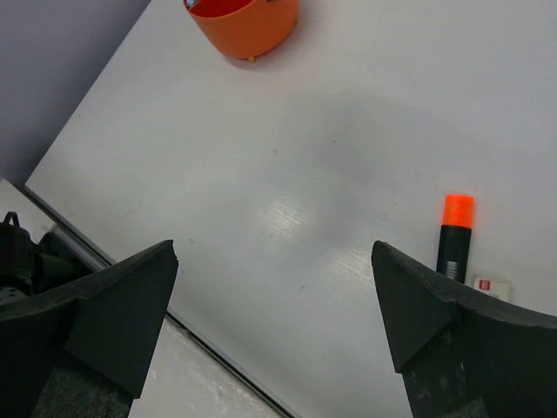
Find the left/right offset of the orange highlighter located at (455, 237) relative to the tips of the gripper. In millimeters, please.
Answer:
The side offset from the fingertips to the orange highlighter located at (455, 237) works out to 167 millimeters to the right.
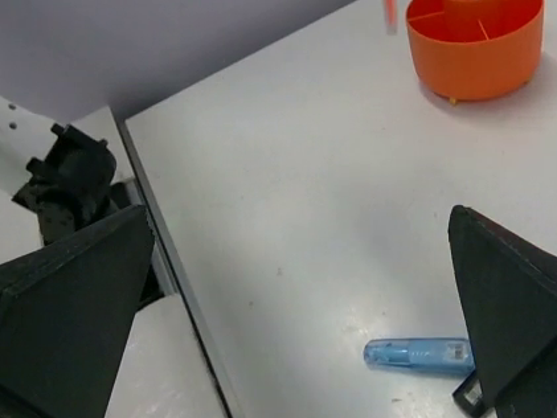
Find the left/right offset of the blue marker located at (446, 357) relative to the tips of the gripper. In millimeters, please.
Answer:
The side offset from the fingertips to the blue marker located at (446, 357) works out to 102 millimeters to the right.
